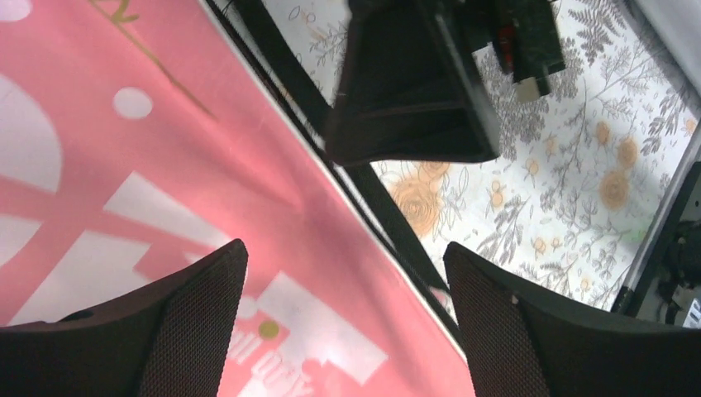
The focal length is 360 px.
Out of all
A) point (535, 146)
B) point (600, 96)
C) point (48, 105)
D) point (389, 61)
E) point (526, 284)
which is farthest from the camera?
point (600, 96)

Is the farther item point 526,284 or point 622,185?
point 622,185

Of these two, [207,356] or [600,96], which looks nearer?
[207,356]

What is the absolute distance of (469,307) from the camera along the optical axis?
0.394 ft

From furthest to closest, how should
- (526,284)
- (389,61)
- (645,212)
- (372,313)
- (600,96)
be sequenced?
(645,212)
(600,96)
(372,313)
(389,61)
(526,284)

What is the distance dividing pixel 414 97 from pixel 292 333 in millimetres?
150

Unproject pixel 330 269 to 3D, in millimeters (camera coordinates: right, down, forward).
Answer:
(-13, 39, 205)

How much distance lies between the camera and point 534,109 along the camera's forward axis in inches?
12.08

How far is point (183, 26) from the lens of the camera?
18.8cm

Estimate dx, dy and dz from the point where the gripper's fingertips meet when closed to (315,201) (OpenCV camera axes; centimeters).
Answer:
(-1.8, -1.9, 4.9)

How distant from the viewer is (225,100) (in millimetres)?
191

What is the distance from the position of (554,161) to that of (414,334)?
21.0 cm

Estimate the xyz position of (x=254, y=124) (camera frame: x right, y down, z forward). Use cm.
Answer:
(-5.3, -4.2, 19.3)

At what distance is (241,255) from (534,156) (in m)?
0.269

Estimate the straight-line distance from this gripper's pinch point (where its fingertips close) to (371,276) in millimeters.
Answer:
63

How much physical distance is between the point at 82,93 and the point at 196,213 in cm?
7.7

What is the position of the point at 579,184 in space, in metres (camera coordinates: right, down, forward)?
(0.210, -0.017, 0.327)

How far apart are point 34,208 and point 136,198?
42 millimetres

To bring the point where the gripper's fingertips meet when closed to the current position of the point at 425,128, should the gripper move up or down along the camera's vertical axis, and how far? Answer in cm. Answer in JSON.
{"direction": "up", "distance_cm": 4.7}

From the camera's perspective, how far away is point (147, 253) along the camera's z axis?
0.178m

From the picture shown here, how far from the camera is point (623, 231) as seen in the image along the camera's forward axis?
0.348 m

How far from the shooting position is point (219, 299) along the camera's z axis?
11.7 centimetres

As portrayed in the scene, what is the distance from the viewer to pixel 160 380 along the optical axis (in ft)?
0.267

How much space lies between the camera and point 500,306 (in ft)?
0.314

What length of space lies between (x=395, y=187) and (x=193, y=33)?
0.159 meters

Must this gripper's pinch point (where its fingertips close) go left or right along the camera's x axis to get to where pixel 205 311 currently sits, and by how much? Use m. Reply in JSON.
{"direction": "left", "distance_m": 0.042}

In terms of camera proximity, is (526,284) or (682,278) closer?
(526,284)
